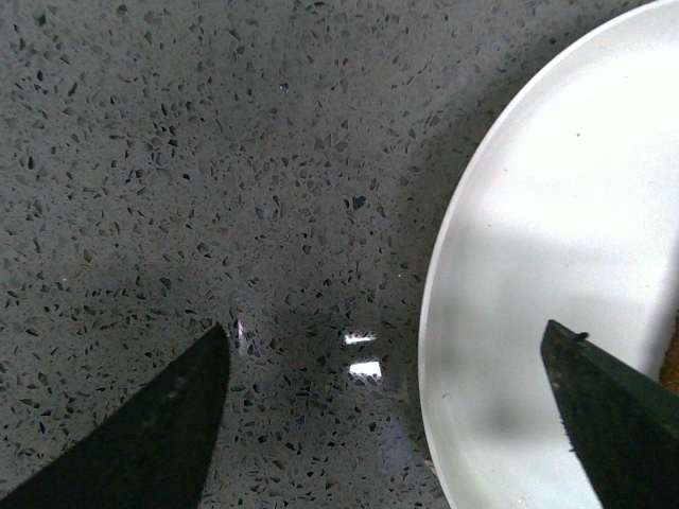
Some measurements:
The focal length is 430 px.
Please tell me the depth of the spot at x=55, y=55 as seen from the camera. About 10 centimeters
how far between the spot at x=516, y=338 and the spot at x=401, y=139 About 7 centimeters
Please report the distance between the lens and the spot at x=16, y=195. About 10 centimeters
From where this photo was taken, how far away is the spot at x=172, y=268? About 11 centimeters
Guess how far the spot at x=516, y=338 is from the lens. About 12 centimeters
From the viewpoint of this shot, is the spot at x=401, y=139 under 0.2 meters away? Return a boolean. True
